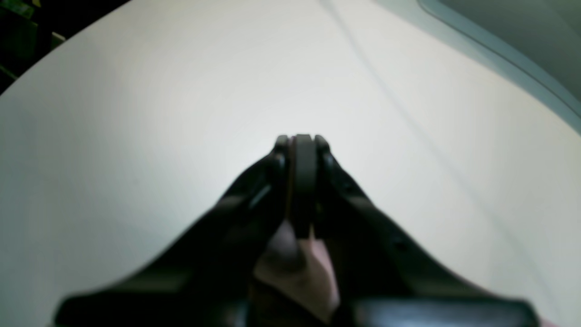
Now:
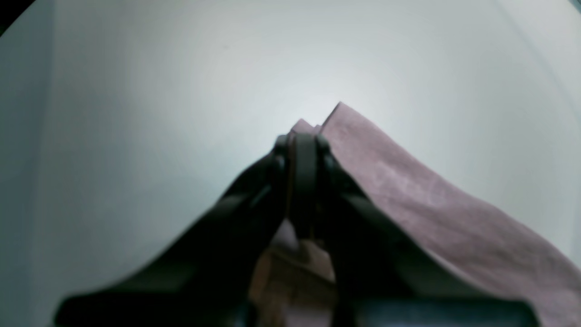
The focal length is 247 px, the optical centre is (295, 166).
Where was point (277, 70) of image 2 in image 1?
[189, 205]
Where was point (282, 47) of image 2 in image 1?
[196, 179]
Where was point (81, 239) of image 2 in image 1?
out of view
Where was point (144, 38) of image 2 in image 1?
[51, 184]
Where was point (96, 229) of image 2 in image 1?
out of view
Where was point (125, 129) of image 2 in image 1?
[16, 295]
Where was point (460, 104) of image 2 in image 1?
hidden
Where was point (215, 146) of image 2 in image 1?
hidden
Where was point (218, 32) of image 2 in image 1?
[131, 169]
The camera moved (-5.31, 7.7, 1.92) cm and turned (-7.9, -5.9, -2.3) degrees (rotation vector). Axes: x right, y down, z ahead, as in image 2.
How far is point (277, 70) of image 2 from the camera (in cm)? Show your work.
Same point in image 1: (189, 205)
Lens distortion: small
Without the rotation = (189, 205) rotated by (7.9, 5.9, 2.3) degrees = (218, 166)
Shift in y = 166 - 70 = 96 px
Pixels from centre = 166 - 166 = 0 px
Depth = (focal length * move down - pixels from centre * move ahead) / shift = (247 * 7.7 - 0 * 1.92) / 96 = (1901.9 - 0) / 96 = 1901.9 / 96 = 19.8 cm
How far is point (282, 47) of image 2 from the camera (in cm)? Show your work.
Same point in image 1: (196, 179)
Lens distortion: small
Without the rotation = (196, 179) rotated by (7.9, 5.9, 2.3) degrees = (224, 142)
Shift in y = 142 - 47 = 95 px
Pixels from centre = 142 - 166 = -24 px
Depth = (focal length * move down - pixels from centre * move ahead) / shift = (247 * 7.7 - (-24) * 1.92) / 95 = (1901.9 - (-46.08)) / 95 = 1947.98 / 95 = 20.5 cm
